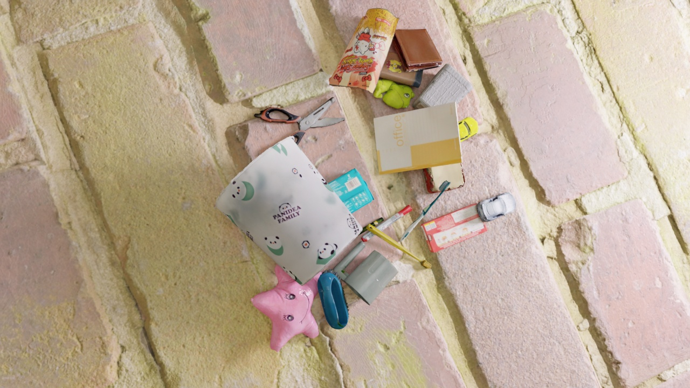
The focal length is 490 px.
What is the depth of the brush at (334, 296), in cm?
112.7
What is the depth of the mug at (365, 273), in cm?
116.4
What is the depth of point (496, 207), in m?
1.212
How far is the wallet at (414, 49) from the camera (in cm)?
122.9
